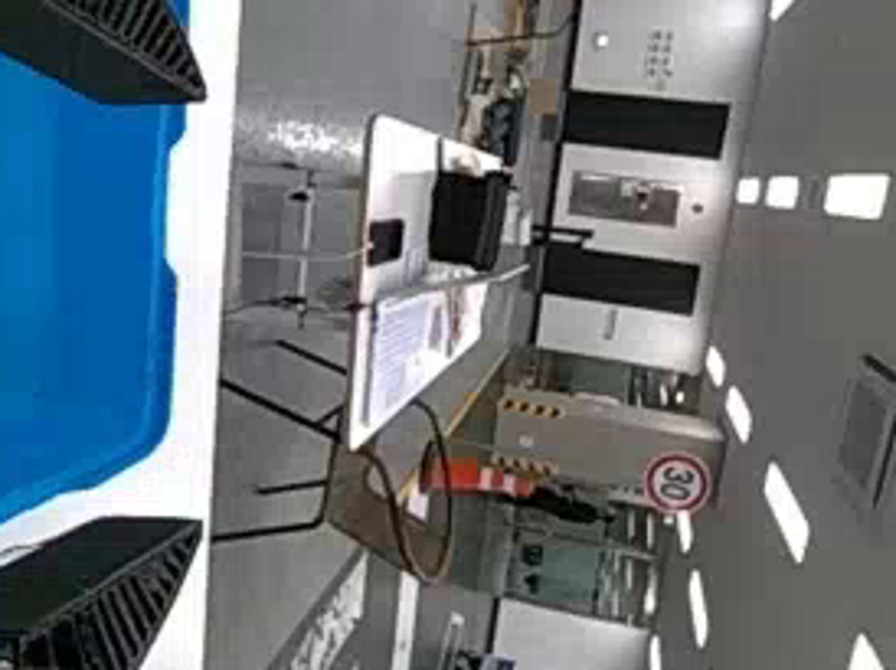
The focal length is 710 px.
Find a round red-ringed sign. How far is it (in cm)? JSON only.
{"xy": [678, 482], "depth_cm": 492.5}
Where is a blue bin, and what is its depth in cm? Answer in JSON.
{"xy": [24, 279], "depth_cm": 43.1}
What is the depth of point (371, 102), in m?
3.116
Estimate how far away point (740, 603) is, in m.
6.180
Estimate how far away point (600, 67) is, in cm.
892.6
